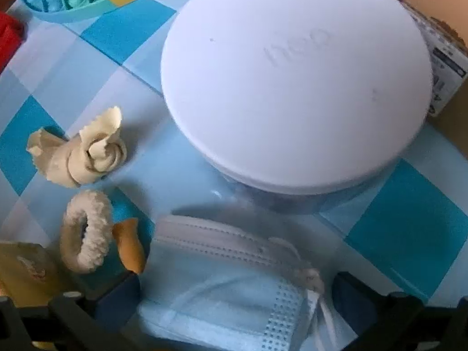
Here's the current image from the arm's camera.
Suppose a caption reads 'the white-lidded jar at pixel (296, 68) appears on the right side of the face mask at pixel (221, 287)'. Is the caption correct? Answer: yes
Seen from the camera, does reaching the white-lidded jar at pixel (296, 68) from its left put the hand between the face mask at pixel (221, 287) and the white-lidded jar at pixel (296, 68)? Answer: yes
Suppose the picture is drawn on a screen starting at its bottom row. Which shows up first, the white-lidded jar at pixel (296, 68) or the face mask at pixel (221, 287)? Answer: the face mask
